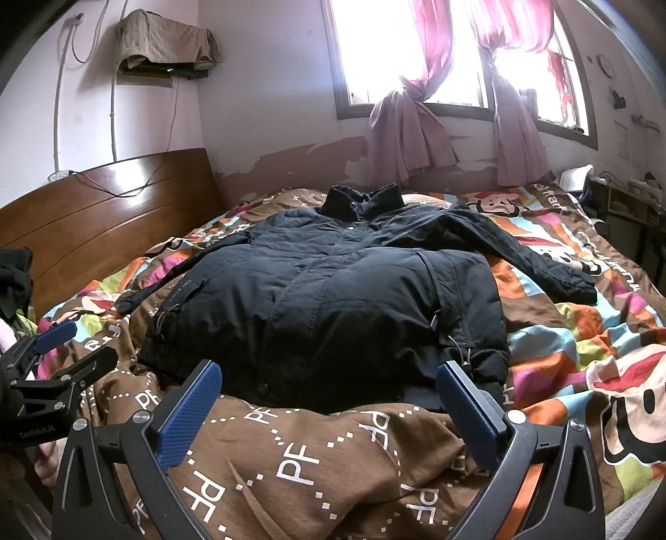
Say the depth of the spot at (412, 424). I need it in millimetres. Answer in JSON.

{"estimate_mm": 172}

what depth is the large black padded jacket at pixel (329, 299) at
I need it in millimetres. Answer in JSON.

{"estimate_mm": 289}

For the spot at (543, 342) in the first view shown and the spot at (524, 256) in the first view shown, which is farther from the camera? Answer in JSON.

{"estimate": "spot at (524, 256) in the first view shown"}

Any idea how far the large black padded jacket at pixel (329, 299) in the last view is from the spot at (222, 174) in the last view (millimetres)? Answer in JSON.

{"estimate_mm": 1558}

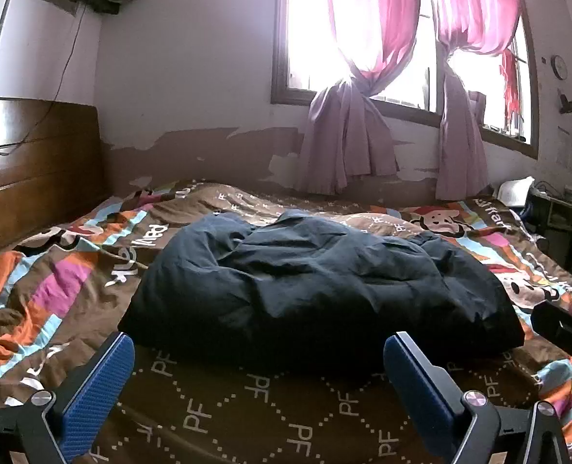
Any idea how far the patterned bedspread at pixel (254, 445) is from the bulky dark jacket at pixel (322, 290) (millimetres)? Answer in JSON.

{"estimate_mm": 177}

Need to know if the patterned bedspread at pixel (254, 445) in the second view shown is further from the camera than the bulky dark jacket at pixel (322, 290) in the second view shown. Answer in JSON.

{"estimate": false}

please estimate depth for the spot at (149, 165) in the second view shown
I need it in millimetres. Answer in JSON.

{"estimate_mm": 1320}

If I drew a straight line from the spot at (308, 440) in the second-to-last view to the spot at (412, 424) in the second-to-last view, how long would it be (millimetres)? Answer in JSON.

{"estimate_mm": 81}

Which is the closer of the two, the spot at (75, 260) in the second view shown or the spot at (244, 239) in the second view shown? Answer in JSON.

{"estimate": "spot at (244, 239) in the second view shown"}

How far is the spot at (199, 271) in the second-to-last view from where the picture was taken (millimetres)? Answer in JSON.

{"estimate_mm": 379}

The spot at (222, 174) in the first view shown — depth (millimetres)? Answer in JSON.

{"estimate_mm": 1451}

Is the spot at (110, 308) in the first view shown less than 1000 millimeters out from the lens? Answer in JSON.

{"estimate": true}

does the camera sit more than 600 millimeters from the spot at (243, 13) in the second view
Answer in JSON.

{"estimate": true}

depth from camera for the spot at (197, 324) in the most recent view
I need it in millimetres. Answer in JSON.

{"estimate_mm": 278}

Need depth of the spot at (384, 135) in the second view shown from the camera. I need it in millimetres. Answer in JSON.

{"estimate_mm": 1317}

